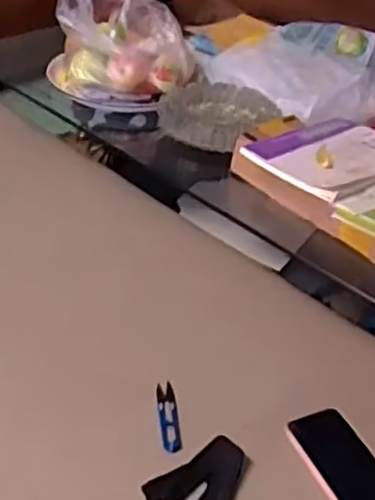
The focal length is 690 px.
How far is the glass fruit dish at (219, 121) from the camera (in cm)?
129.0
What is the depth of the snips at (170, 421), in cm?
80.7
